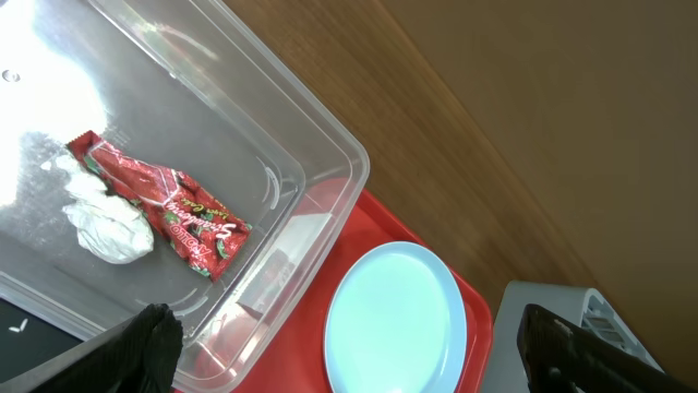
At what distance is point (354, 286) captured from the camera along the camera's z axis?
1.152 feet

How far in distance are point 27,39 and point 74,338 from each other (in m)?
0.209

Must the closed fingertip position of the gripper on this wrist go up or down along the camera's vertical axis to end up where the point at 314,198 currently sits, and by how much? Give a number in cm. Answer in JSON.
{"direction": "up", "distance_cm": 3.3}

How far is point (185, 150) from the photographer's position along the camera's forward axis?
0.947 ft

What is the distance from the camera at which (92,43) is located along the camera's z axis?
26.5cm

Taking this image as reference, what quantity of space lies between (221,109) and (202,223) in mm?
104

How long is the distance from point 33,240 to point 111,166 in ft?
0.217

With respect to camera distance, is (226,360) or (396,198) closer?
(226,360)

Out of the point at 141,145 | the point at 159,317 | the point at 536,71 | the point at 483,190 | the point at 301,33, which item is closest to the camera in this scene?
the point at 159,317

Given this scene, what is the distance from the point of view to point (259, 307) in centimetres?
22.9

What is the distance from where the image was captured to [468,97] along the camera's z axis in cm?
49.9

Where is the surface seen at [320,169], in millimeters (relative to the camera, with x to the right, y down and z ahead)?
(-26, -25, 314)

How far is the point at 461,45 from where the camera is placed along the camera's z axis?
17.61 inches

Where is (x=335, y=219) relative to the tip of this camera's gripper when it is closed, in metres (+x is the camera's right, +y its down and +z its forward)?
(-0.009, -0.019, 0.146)

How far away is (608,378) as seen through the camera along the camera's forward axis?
0.063 m

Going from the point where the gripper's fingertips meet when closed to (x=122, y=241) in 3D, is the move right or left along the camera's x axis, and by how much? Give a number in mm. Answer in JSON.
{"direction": "left", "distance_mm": 145}

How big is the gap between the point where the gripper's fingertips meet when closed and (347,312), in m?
0.260

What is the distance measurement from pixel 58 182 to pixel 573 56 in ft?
1.647

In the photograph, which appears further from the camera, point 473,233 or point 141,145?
point 473,233

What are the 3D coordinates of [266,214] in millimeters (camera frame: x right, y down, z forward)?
(-74, 15, 318)

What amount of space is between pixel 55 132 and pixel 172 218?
0.098 m

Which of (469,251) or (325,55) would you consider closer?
(325,55)

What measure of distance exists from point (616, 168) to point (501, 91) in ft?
0.621

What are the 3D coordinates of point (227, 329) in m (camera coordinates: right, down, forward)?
(-0.085, 0.091, 0.246)

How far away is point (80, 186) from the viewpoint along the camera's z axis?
0.749 feet

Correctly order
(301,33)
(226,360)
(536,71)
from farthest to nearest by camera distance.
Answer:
(536,71) → (301,33) → (226,360)

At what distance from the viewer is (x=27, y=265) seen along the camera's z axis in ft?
0.739
